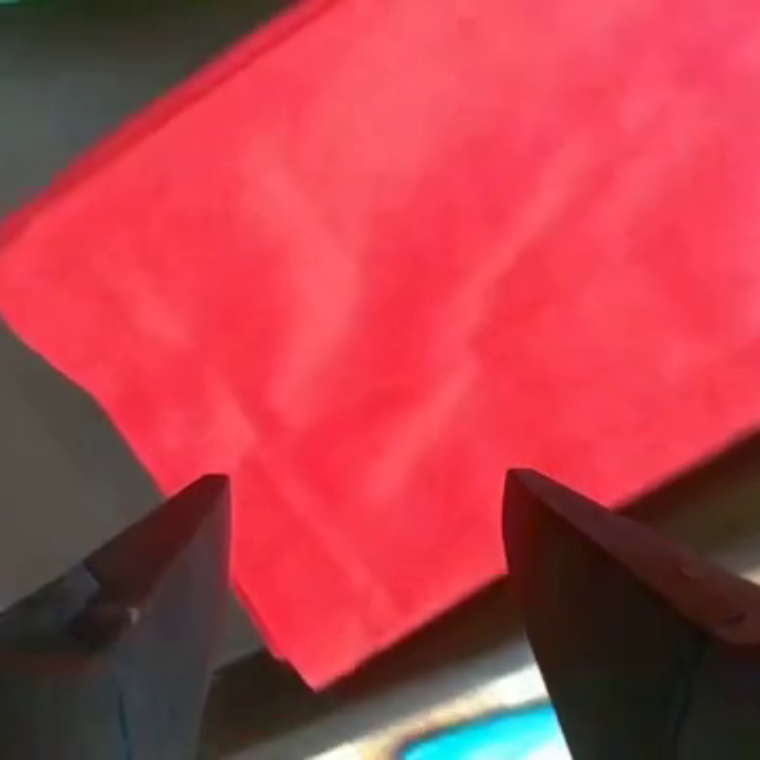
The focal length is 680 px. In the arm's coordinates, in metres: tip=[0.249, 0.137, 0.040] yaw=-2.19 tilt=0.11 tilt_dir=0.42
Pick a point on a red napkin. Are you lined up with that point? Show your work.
Red napkin: at (501, 233)
Going straight down, the gripper lands at: (365, 423)
Gap right in the image ≈ 0.024 m
Gap up in the image ≈ 0.038 m
Image right, in the arm's axes = (cos(yaw), sin(yaw)) = (cos(-2.19), sin(-2.19)) = (-0.580, -0.814)
Image up, in the arm's axes = (-sin(yaw), cos(yaw)) = (0.814, -0.580)
Move = gap right × image right + gap up × image up = 0.024 × (-0.580, -0.814) + 0.038 × (0.814, -0.580) = (0.017, -0.042) m
Goal = tip + move = (0.249, 0.137) + (0.017, -0.042) = (0.266, 0.095) m
Length of the move = √(0.017² + (-0.042)²) = 0.045 m
Lined up (within 0.02 m)? 0.045 ≥ 0.02, so no
